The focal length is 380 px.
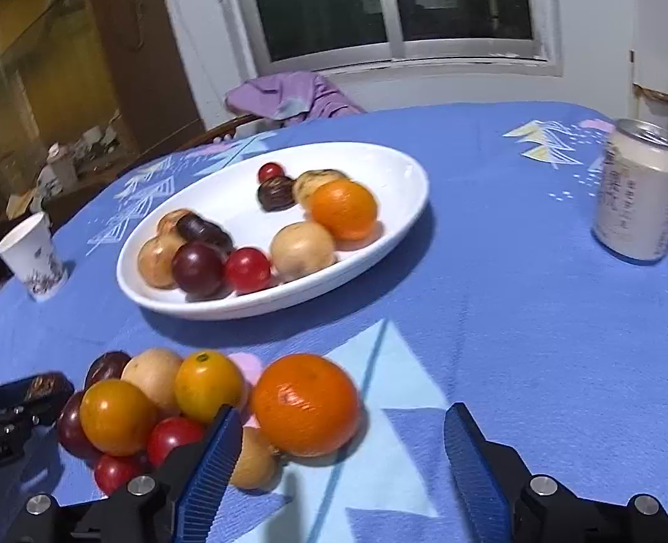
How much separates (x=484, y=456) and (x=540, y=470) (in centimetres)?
7.5

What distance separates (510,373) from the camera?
0.552 ft

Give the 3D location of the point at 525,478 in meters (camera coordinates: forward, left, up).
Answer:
(0.071, -0.045, -0.047)

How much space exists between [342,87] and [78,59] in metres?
0.97

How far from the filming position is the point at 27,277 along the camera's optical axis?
324 mm

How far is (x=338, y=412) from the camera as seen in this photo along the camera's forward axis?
141mm

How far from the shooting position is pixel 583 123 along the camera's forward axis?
400 millimetres

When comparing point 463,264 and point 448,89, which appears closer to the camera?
point 463,264

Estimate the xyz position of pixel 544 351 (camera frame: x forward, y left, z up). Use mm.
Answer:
(173, -110, -39)

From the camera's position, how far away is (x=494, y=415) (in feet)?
0.50

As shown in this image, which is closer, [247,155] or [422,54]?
[247,155]

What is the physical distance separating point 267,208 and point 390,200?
113 millimetres

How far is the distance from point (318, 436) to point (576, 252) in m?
0.21

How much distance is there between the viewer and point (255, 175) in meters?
0.40

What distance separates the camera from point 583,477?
4.56 inches

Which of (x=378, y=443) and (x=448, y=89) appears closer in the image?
(x=378, y=443)

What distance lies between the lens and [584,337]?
0.17m
